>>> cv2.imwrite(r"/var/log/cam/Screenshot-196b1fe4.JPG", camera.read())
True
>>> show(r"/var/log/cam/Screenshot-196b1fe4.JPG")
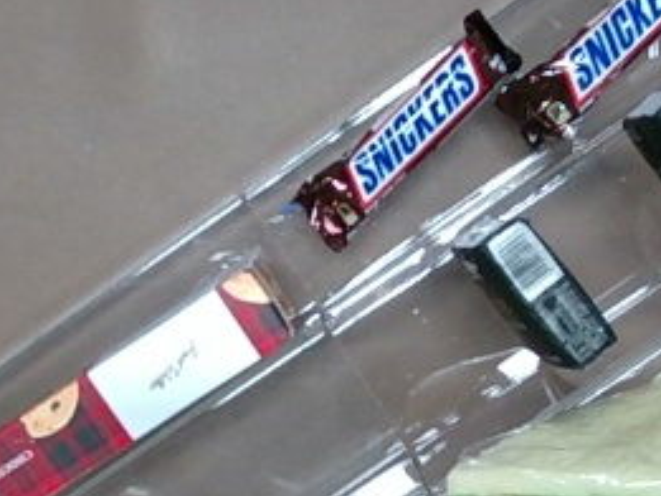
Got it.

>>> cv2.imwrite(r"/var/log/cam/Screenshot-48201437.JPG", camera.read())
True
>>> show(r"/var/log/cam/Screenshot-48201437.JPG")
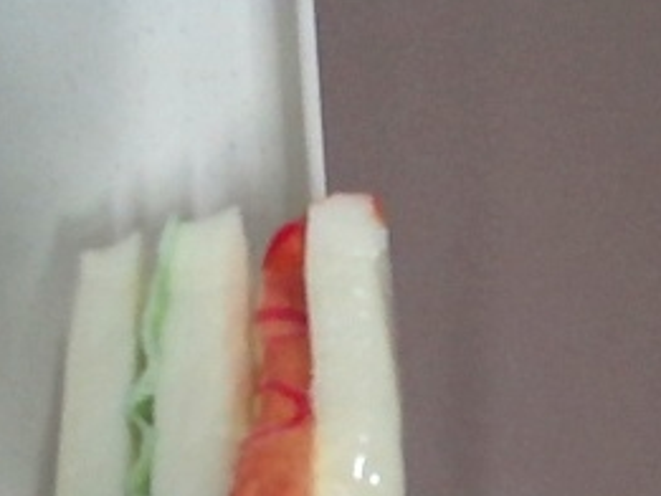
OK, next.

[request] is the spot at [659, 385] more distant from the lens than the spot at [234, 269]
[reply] yes
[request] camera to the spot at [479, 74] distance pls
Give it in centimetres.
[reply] 21.1 centimetres
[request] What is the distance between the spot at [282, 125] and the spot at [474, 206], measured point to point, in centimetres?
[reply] 4.5 centimetres
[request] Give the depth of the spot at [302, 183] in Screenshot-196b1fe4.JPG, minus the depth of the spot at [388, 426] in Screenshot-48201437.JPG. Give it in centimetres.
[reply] 43.6 centimetres
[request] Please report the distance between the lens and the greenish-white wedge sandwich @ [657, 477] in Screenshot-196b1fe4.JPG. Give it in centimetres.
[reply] 35.1 centimetres
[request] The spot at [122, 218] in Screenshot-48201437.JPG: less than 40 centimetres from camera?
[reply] yes
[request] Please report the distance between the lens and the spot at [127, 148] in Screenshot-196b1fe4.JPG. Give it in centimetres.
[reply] 56.7 centimetres
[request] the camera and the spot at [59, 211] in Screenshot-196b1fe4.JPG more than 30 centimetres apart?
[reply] yes
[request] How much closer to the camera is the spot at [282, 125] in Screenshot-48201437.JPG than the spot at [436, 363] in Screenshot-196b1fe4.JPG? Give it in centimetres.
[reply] 37.1 centimetres
